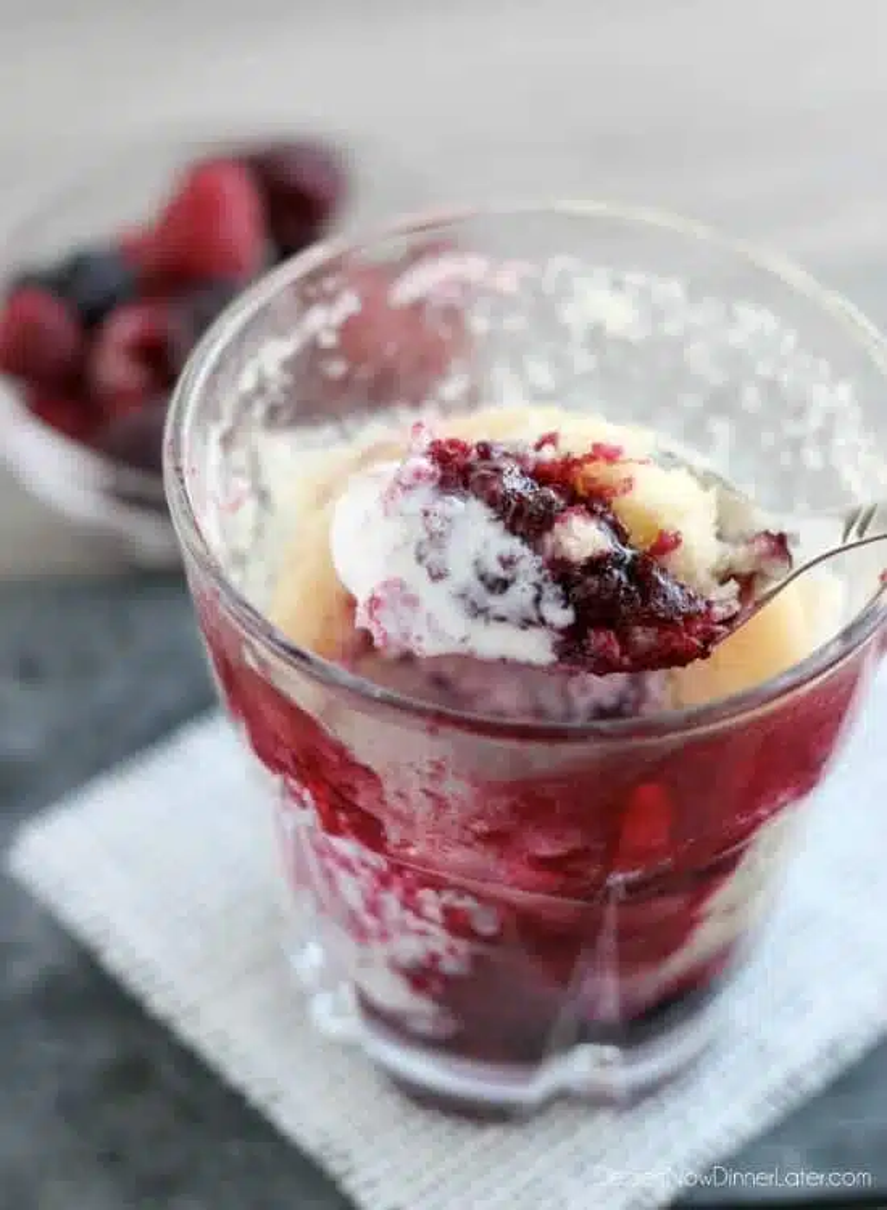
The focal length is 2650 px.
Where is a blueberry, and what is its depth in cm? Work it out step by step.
Pixel: (95, 283)
Edges: (55, 286), (134, 279)
Size in the image = √((134 − 55)² + (286 − 279)²) = 79 px
Physical size ≈ 1.3 cm
Depth = focal length × physical size / size in the image = 2650 × 1.3 / 79 = 43.6 cm
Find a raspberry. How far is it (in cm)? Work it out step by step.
Pixel: (208, 226)
Edges: (162, 275), (254, 181)
Size in the image = √((254 − 162)² + (275 − 181)²) = 132 px
Physical size ≈ 2.1 cm
Depth = focal length × physical size / size in the image = 2650 × 2.1 / 132 = 42.2 cm
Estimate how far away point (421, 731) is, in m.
0.25
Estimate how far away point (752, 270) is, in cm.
30.3
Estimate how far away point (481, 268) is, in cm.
32.3
